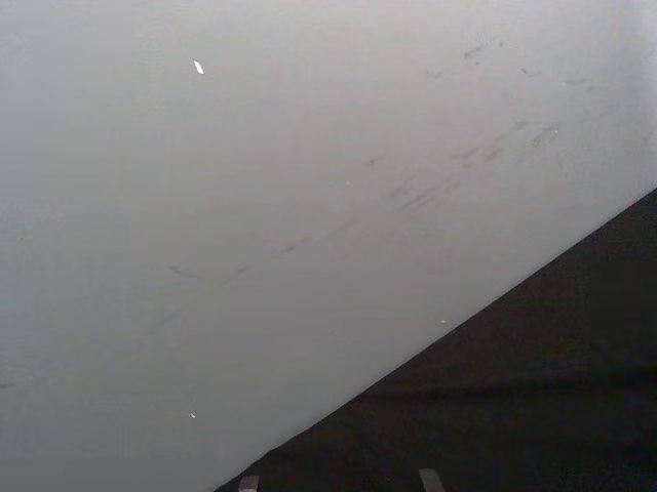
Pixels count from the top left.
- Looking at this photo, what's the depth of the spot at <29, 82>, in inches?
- 11.9 in
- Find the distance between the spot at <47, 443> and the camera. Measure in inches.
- 12.9 in
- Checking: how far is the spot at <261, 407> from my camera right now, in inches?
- 15.2 in
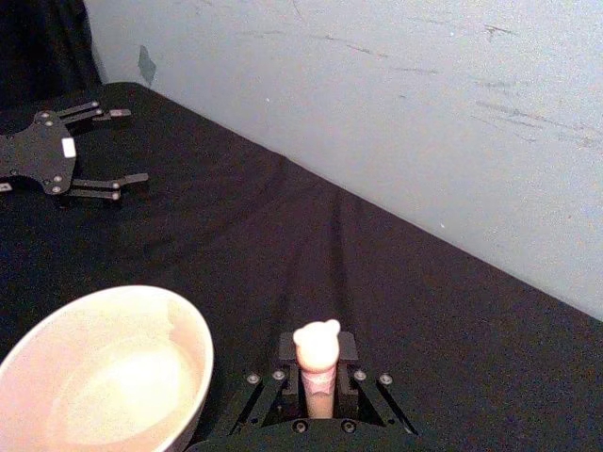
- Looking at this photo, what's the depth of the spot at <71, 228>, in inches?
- 16.9 in
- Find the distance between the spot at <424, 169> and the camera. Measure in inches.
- 16.3 in
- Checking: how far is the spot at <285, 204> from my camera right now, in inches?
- 18.6 in
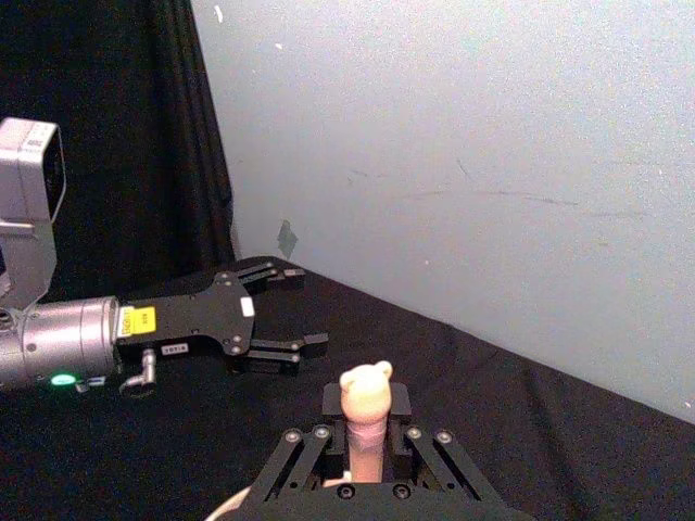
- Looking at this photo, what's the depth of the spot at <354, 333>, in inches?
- 21.6 in
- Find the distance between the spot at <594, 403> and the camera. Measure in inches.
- 15.4 in
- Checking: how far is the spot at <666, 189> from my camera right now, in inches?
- 13.4 in
